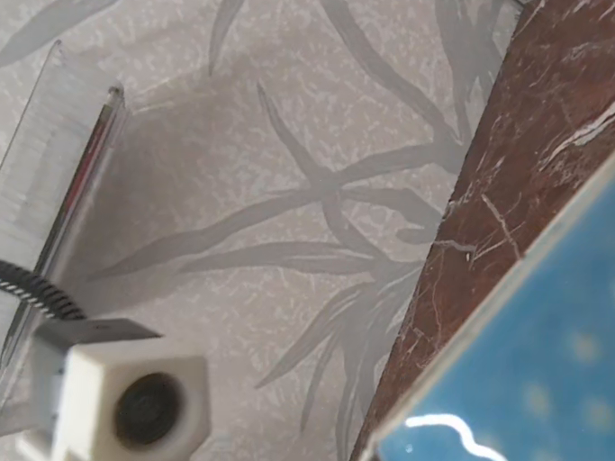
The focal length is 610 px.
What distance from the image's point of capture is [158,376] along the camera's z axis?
0.562ft

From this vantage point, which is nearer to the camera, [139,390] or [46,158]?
[139,390]

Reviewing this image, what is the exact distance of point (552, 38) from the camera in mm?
574

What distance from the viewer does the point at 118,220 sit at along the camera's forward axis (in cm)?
66.7

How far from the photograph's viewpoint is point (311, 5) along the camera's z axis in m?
0.700

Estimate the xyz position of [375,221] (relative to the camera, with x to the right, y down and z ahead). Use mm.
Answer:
(81, -6, 710)

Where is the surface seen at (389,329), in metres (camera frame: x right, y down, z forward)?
(0.099, 0.112, 0.711)

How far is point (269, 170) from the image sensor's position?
69.2 cm

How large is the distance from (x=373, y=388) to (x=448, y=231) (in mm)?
206

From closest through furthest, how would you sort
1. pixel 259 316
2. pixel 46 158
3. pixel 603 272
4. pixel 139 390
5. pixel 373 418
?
pixel 603 272 → pixel 139 390 → pixel 46 158 → pixel 373 418 → pixel 259 316

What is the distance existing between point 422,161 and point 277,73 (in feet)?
0.595

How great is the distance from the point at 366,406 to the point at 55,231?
36.6 centimetres

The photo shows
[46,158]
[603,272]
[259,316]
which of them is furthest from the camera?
[259,316]

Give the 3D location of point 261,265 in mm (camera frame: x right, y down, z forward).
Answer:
(-46, 41, 690)

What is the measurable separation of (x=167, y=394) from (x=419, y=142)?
1.925 ft

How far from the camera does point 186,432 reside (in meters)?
0.176

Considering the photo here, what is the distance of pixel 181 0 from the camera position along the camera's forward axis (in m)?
0.678

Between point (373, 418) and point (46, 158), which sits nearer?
point (46, 158)

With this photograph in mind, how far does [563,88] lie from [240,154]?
0.334m

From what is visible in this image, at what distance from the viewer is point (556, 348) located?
49 mm

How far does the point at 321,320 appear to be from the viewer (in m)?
0.699
